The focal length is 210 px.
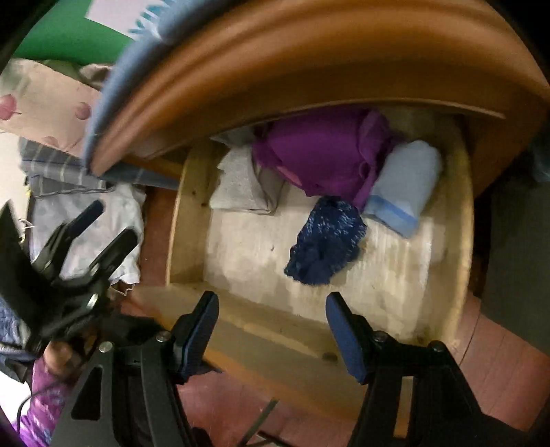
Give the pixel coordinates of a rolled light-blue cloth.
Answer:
[404,187]

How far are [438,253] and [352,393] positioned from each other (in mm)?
163

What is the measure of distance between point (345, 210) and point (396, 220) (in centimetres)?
5.3

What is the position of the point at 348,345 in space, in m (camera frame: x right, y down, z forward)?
(0.033, 0.047, 0.079)

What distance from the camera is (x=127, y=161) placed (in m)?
0.240

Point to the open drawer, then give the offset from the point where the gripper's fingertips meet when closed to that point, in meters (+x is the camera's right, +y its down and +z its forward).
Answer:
[187, 220], offset (-0.133, -0.064, 0.185)

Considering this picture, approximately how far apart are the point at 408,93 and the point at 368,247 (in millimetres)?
173

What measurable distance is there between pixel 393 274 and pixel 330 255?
0.251 feet

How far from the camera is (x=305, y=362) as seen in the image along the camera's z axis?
0.153 meters

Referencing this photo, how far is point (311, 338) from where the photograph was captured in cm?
18.9

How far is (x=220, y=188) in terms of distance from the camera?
292 mm

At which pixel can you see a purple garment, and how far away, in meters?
[320, 151], 0.195 meters

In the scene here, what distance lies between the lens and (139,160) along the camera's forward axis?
245mm

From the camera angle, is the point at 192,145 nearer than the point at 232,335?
No

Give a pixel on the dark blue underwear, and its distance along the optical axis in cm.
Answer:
(325, 241), 20.5 cm

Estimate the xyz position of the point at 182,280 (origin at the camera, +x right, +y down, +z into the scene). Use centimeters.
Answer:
(-14.3, 6.8, 31.5)

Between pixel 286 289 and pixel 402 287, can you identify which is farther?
pixel 286 289

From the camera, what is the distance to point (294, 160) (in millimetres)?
204

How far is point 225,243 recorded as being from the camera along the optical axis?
326 millimetres

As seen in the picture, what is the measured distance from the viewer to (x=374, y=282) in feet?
0.686

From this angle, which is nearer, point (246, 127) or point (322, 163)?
point (322, 163)
